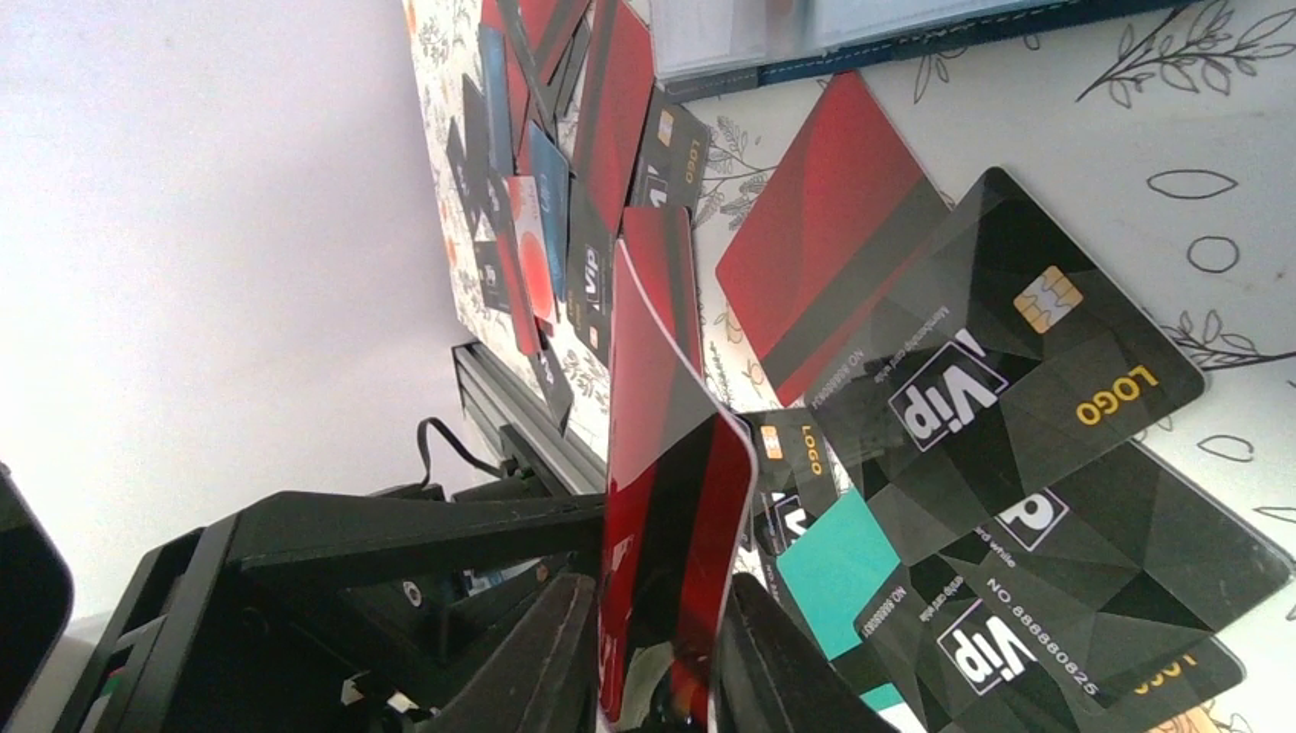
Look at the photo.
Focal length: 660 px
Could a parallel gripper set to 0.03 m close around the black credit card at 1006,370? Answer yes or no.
No

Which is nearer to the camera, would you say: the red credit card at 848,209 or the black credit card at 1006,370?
The black credit card

